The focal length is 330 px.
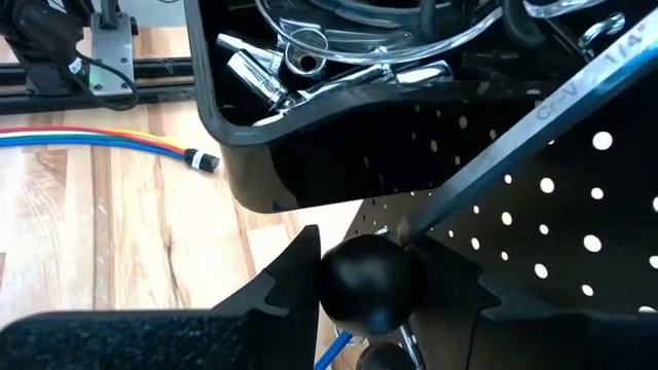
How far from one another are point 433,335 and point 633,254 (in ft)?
0.250

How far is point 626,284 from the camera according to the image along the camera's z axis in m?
0.108

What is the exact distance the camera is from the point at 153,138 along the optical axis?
41.2cm

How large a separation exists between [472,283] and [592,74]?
47 millimetres

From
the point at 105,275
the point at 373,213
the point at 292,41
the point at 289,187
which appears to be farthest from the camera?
the point at 105,275

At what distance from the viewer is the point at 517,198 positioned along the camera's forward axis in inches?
5.53

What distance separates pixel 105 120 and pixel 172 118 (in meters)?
0.079

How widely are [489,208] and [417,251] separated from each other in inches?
3.33

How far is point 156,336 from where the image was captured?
3.5cm

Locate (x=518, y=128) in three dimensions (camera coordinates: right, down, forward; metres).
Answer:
(0.042, -0.013, 0.075)

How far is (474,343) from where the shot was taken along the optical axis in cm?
6.1

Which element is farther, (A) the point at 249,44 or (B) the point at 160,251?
(B) the point at 160,251

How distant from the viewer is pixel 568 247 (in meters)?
0.124

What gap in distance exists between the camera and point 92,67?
0.437 meters

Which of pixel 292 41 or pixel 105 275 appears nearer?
pixel 292 41

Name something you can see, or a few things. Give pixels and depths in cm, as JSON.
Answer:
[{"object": "silver shaft", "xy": [514, 135], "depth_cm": 7.6}, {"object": "black-handled driver", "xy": [369, 280], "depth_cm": 8.6}]

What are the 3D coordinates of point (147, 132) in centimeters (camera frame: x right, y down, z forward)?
(-23.9, -7.1, 42.4)

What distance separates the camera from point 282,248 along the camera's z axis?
1.225 ft
